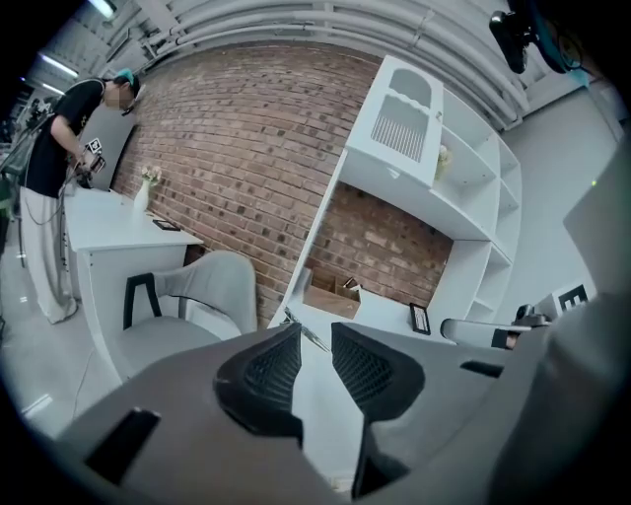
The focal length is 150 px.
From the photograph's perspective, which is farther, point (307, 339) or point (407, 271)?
point (407, 271)

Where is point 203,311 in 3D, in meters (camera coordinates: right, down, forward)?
(-0.672, 0.360, 0.731)

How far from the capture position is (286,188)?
0.706 metres

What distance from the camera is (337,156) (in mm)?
689

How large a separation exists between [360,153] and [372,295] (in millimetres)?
590

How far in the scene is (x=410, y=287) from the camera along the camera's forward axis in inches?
29.03

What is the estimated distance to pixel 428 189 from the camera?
15.54 inches

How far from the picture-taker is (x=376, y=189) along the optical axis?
22.56 inches

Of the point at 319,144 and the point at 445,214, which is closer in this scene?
the point at 445,214

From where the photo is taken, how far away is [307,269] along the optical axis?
2.164 ft

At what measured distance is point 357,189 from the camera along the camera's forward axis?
2.291 ft

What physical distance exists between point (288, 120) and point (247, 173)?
0.377 meters

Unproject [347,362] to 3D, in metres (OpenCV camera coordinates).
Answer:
(0.023, 0.081, 0.092)

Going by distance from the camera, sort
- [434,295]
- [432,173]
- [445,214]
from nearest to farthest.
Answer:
[432,173]
[445,214]
[434,295]

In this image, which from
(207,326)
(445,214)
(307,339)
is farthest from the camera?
(207,326)

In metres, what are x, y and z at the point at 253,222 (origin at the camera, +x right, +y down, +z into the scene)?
(-0.318, -0.147, 0.721)

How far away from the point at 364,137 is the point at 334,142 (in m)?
0.391

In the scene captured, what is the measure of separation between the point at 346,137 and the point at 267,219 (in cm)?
60.8

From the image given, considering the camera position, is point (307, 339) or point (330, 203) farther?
point (330, 203)

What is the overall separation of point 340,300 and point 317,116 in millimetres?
938

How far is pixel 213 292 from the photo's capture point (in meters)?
0.595

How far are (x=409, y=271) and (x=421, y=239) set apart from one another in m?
0.190

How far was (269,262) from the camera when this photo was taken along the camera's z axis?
73.9 centimetres
